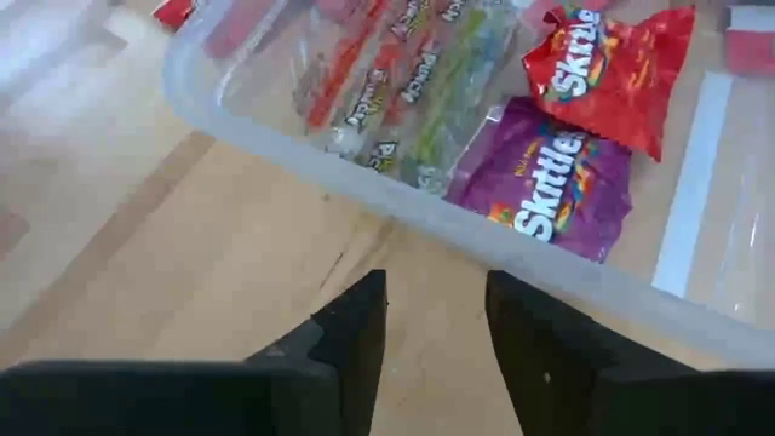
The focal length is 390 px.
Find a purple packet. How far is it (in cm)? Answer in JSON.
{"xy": [541, 175], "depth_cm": 15.8}
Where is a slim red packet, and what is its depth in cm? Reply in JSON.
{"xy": [603, 66], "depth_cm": 16.3}
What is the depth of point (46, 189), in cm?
19.2
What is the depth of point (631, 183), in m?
0.17
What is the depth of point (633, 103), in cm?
16.1
